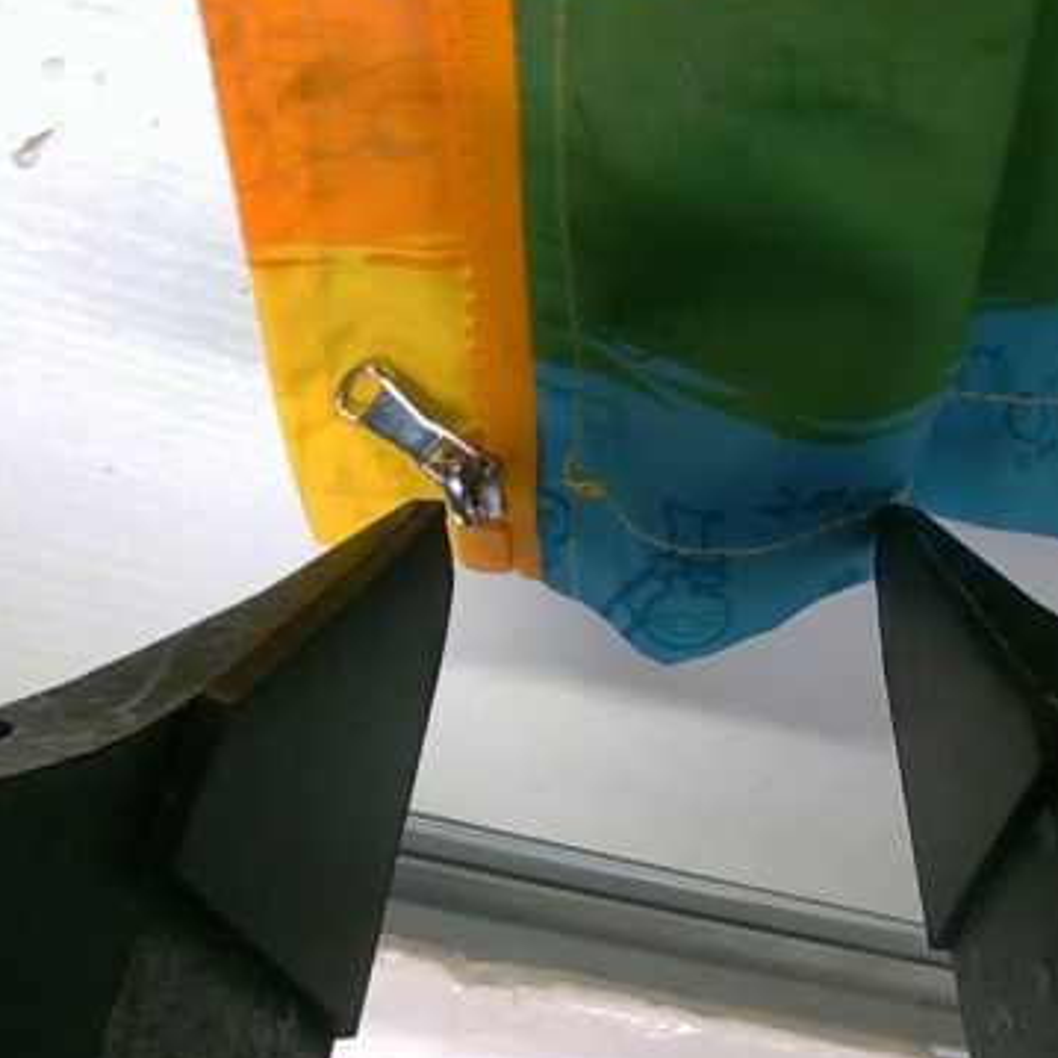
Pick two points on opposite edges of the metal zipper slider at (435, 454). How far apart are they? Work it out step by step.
Actual size ~ 2.9 cm
Opposite edges: (346, 372), (502, 516)
Size in the image = sqrt((502 - 346)**2 + (516 - 372)**2) = 212 px
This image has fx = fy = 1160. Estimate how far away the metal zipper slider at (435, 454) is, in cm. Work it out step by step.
Distance from the camera = focal length * actual size / size in the image = 1160 * 2.9 / 212 = 15.9 cm
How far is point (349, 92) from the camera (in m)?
0.14
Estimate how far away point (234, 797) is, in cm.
8.2
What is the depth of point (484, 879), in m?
0.22
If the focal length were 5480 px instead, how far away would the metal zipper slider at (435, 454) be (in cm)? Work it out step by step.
Distance from the camera = focal length * actual size / size in the image = 5480 * 2.9 / 212 = 75.0 cm
